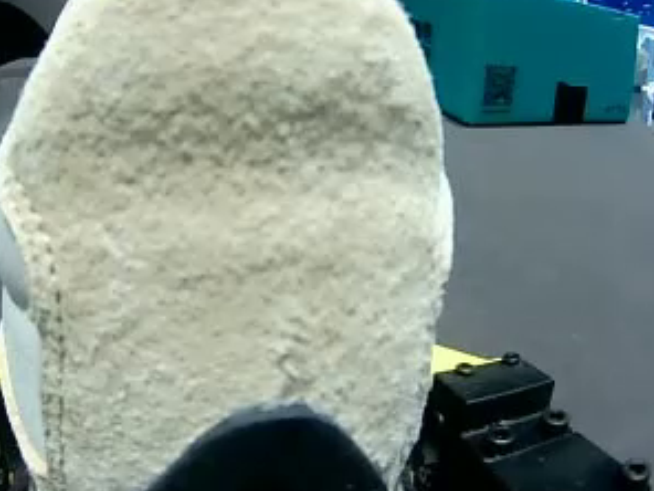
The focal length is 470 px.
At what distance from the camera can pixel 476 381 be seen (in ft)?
0.28

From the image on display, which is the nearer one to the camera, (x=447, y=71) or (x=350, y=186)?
(x=350, y=186)

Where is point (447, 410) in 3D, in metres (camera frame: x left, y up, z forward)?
(-0.024, -0.031, 0.083)

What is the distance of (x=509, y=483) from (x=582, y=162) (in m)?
0.39

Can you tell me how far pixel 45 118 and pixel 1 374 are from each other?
55mm

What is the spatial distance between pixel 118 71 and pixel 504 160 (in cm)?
36.3

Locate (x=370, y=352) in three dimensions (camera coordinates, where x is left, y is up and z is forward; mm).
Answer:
(-6, -14, 61)

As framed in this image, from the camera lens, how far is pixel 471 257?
230 millimetres

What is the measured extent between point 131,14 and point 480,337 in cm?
16.9

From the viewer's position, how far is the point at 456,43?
1.419ft

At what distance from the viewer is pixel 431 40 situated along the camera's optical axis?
1.546ft

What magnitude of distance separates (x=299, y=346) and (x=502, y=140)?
407mm

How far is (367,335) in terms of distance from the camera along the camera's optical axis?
0.06 metres

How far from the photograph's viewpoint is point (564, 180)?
33.2cm

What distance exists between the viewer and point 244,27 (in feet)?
0.15

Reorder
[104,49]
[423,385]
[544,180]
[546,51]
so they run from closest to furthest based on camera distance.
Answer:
1. [104,49]
2. [423,385]
3. [544,180]
4. [546,51]

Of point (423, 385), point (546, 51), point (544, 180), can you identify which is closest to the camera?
point (423, 385)

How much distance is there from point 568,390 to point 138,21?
17.4cm

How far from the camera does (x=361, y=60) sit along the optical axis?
0.174 ft

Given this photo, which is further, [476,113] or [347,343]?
[476,113]

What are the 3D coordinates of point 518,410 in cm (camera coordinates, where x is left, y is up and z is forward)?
(-3.7, -3.1, 8.0)

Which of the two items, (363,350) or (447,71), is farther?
(447,71)

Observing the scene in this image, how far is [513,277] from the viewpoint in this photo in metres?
0.22
